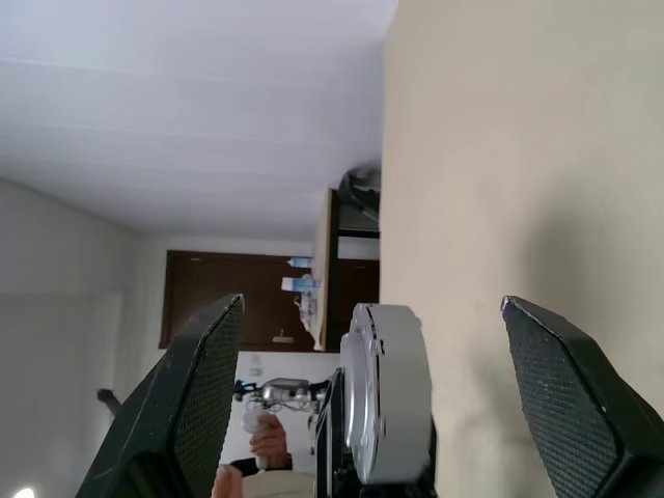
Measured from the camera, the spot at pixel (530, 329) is ninety-one millimetres away.
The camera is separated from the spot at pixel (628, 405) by sixty-seven millimetres.
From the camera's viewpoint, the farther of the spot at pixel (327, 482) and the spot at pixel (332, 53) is the spot at pixel (332, 53).
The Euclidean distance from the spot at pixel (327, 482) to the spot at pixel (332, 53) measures seven hundred eighty-three millimetres.
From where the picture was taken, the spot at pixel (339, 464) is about one hundred seventy-two millimetres away.
